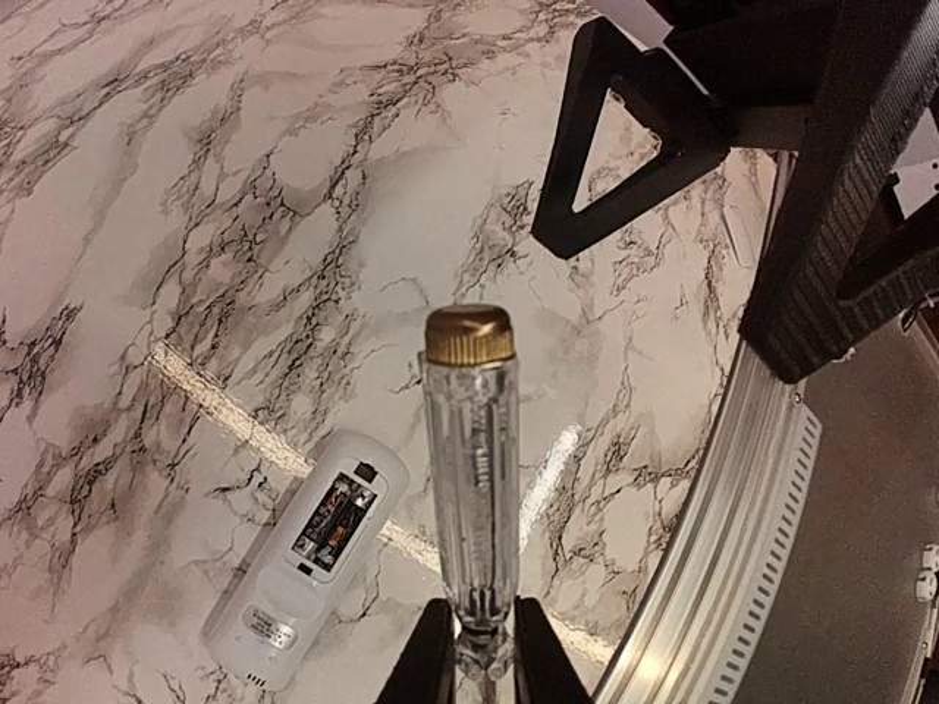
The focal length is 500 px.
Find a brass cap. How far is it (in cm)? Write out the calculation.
Position in the image: (464, 336)
Edges: (426, 335), (512, 335)
Apparent size = 512 - 426 = 86 px
Actual size ≈ 1.3 cm
Depth = focal length * actual size / apparent size = 500 * 1.3 / 86 = 7.6 cm
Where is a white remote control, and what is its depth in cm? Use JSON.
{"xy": [314, 550], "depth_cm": 21.5}
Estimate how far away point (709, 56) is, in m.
0.12
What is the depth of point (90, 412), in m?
0.21
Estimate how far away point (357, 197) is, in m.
0.29
